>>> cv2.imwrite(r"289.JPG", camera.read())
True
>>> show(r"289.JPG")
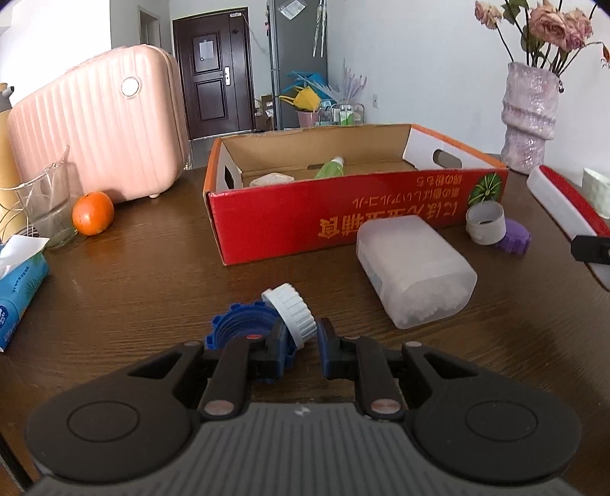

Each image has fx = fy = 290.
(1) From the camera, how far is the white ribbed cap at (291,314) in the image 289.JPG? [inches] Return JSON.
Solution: {"answer_in": 5.4}
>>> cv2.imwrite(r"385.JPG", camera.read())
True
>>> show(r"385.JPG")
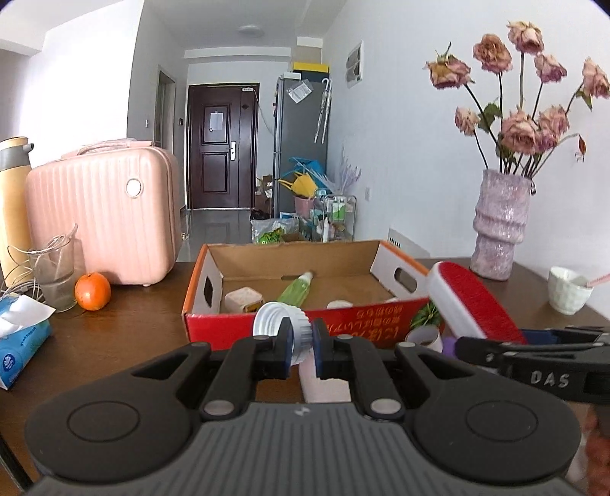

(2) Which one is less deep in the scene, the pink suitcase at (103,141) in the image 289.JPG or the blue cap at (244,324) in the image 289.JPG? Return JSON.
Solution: {"answer": "blue cap"}
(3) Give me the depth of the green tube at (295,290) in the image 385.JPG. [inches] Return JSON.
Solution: {"answer_in": 16.4}
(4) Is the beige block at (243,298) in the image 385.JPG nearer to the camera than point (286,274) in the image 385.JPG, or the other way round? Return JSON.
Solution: {"answer": "beige block at (243,298) in the image 385.JPG"}
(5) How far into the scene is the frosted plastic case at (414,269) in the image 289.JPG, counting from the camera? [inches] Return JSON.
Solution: {"answer_in": 6.8}
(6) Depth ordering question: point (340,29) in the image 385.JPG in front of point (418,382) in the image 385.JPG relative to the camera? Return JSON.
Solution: {"answer": false}
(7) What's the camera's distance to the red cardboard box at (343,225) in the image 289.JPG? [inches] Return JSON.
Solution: {"answer_in": 9.9}
